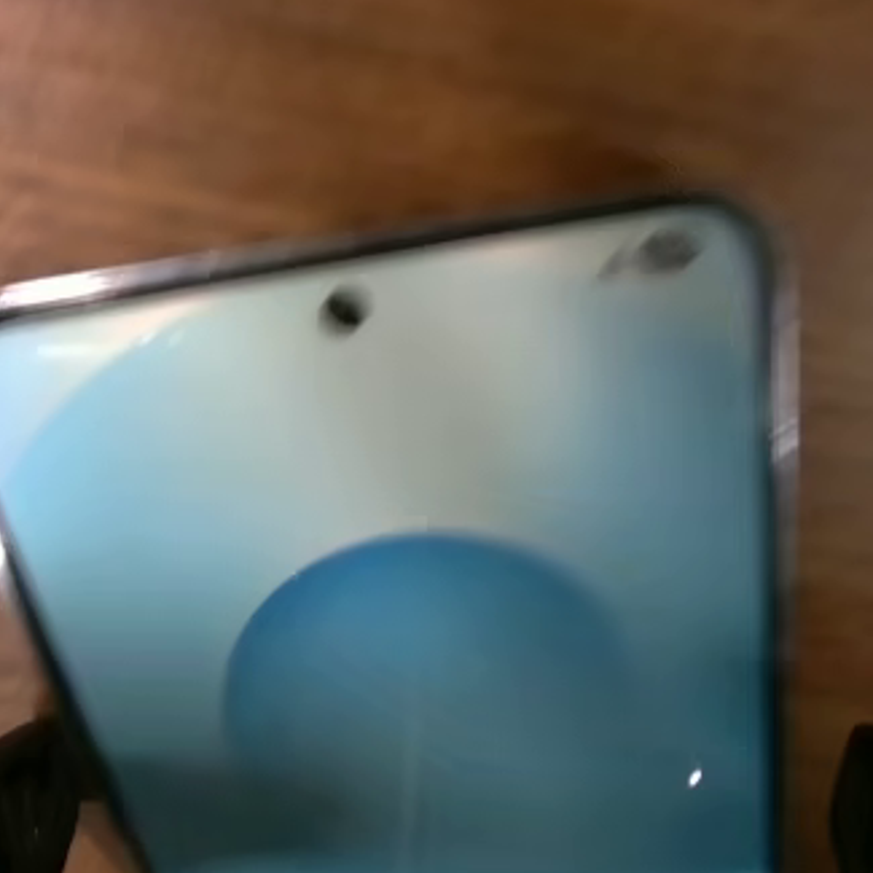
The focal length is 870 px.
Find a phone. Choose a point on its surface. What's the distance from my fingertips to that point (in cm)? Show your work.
Where the fingertips would meet: at (460, 767), depth ≈ 9.5 cm
Phone: at (363, 474), depth ≈ 7.6 cm
Ahead = object depth - fingertip depth = 7.6 - 9.5 = -1.9 cm
Right of the fingertips ≈ -0.8 cm
Down from the fingertips ≈ -3.2 cm
Total distance = √(ahead² + right² + down²) = √((-1.9)² + (-0.8)² + (-3.2)²) = 3.8 cm
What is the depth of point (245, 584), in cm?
8.0
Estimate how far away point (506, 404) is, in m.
0.07
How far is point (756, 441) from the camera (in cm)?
7.9
